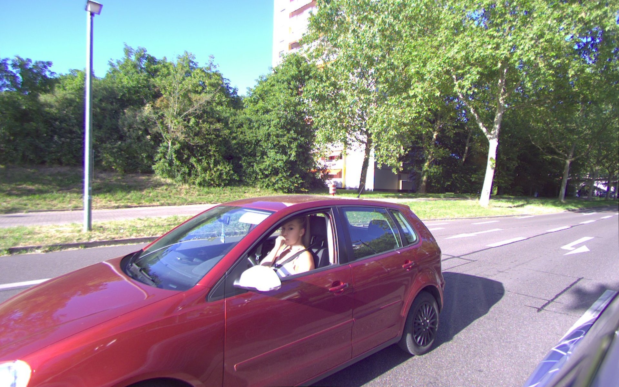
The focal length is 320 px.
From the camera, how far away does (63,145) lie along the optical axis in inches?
698

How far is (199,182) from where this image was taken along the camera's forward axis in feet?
64.5

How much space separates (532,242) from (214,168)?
16539 millimetres

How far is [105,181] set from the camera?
1723 centimetres

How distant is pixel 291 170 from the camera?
2343cm

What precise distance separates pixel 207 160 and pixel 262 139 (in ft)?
13.4

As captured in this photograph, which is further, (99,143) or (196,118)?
(196,118)

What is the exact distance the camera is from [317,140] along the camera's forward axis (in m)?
21.3

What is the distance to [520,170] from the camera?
158 ft

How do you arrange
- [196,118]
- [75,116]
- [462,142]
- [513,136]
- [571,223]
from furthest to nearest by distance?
[513,136] > [462,142] > [196,118] > [75,116] > [571,223]

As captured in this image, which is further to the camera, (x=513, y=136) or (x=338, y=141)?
(x=513, y=136)

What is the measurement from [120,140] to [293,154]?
36.0ft

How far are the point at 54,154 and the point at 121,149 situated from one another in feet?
10.4

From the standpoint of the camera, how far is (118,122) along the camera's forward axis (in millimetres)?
19946

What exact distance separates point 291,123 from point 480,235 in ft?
50.2

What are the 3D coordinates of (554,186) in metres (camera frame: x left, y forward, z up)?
(-47.87, 61.51, 0.64)

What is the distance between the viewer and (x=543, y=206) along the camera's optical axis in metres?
26.0

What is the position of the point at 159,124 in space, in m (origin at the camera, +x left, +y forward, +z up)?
(8.97, 19.60, 3.87)

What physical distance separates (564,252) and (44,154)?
897 inches

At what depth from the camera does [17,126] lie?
53.8 ft

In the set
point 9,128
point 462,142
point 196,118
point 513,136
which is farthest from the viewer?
point 513,136

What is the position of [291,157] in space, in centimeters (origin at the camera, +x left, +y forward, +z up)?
(96, 2284, 221)

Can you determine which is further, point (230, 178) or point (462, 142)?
point (462, 142)
